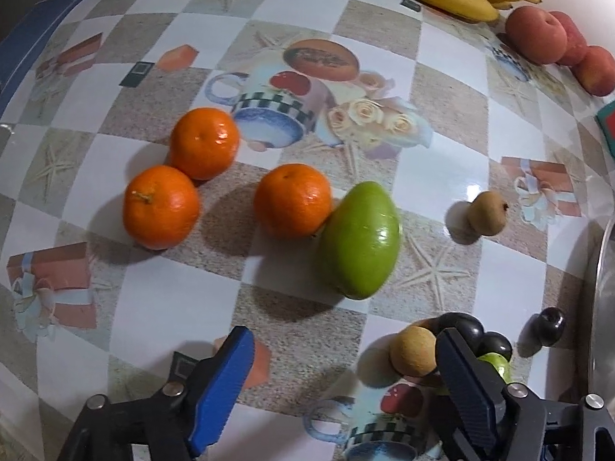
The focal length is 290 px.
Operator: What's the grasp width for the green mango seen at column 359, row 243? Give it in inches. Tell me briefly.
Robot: About 1.4 inches across.
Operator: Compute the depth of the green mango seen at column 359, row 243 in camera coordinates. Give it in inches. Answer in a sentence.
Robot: The depth is 4.6 inches.
